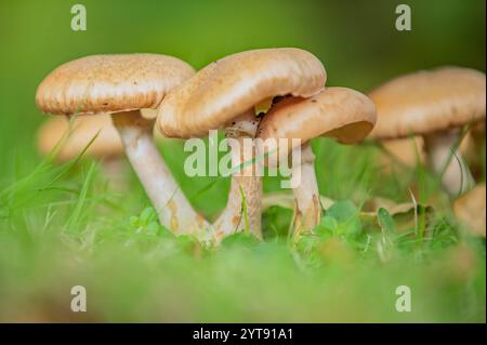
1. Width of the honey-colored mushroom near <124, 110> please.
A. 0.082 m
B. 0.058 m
B
